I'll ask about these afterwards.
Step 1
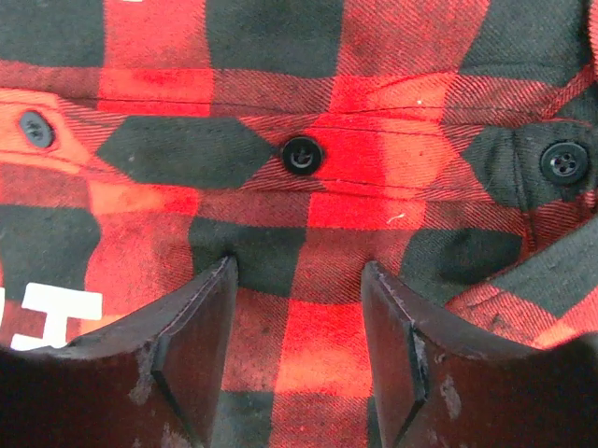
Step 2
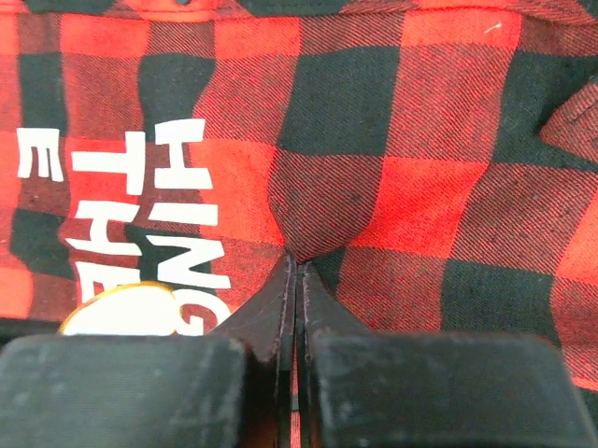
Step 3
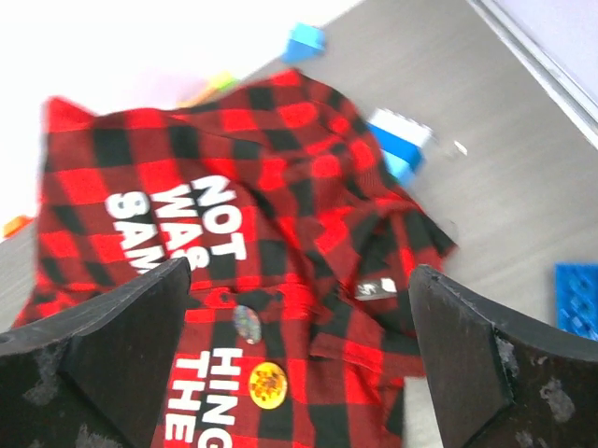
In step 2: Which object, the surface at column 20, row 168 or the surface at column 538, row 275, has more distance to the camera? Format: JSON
{"estimate": "surface at column 20, row 168"}
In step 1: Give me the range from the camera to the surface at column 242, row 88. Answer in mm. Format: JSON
{"estimate_mm": 127}
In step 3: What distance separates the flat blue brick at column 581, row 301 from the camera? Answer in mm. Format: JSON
{"estimate_mm": 300}
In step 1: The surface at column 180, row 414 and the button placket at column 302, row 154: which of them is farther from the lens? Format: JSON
{"estimate": "button placket at column 302, row 154"}
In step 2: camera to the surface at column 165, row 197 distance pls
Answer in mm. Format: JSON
{"estimate_mm": 181}
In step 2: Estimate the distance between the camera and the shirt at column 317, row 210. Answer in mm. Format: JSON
{"estimate_mm": 153}
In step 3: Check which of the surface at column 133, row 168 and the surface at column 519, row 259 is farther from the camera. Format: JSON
{"estimate": "surface at column 133, row 168"}
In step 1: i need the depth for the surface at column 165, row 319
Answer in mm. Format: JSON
{"estimate_mm": 89}
